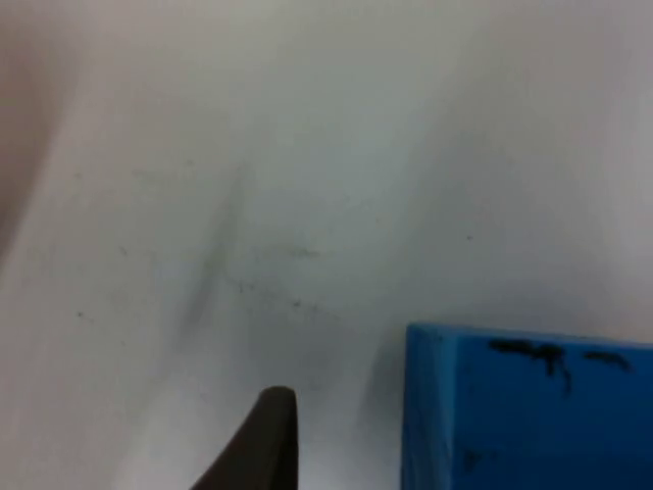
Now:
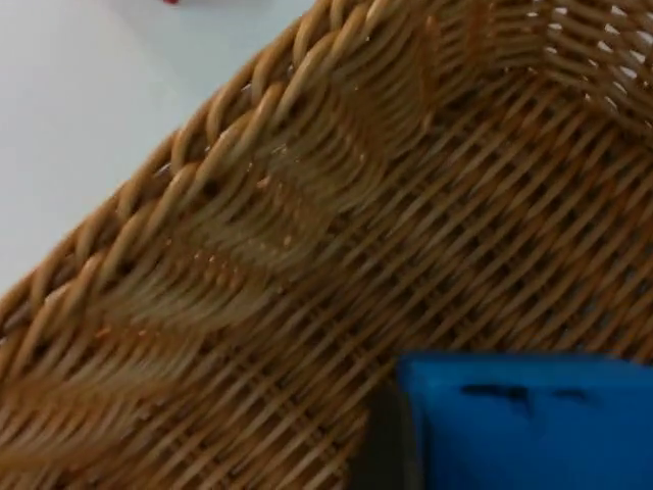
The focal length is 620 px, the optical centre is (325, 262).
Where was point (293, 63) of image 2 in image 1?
out of view
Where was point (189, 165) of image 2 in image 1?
out of view
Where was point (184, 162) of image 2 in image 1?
out of view
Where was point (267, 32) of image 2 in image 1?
out of view
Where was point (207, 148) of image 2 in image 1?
out of view
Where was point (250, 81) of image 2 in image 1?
out of view
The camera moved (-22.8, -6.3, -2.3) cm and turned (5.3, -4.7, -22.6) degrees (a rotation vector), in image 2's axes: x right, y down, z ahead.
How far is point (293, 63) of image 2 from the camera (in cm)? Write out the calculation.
In image 1: out of view, so can't triangulate
Depth by eye ≈ 13.7 cm
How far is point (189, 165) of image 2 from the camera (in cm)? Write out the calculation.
In image 1: out of view, so can't triangulate
Depth by eye ≈ 13.4 cm
